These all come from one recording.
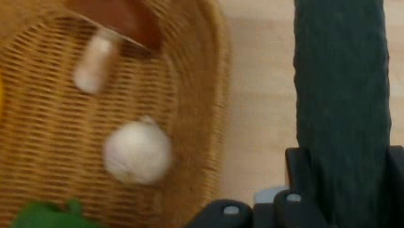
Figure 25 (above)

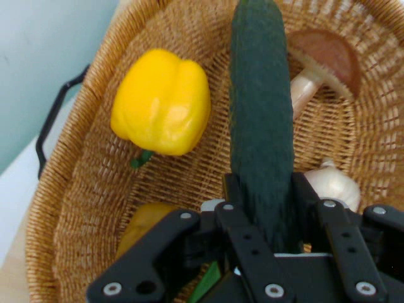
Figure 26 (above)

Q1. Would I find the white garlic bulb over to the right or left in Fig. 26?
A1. Right

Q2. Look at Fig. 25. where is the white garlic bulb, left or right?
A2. Left

